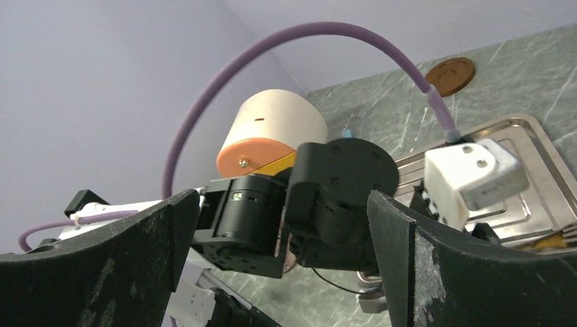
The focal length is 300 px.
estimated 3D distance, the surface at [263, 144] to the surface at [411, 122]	342 mm
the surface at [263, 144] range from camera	595 mm
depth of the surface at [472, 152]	208 mm
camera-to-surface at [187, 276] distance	856 mm
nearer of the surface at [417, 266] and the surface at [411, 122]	the surface at [417, 266]
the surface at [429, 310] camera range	82 mm
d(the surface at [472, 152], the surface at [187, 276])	853 mm
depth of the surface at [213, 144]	899 mm
